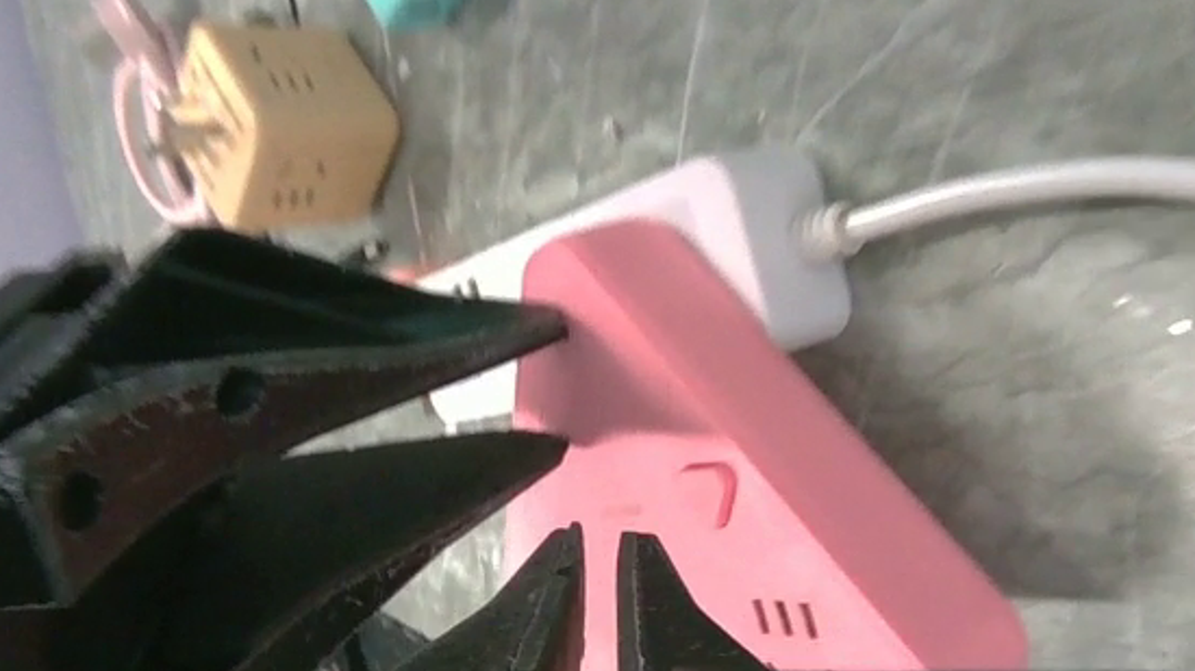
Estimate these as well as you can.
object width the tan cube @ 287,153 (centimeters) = 7.5
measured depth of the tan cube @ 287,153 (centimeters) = 32.6
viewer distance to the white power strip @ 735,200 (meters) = 0.206
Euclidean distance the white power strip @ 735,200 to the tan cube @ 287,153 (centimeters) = 19.3
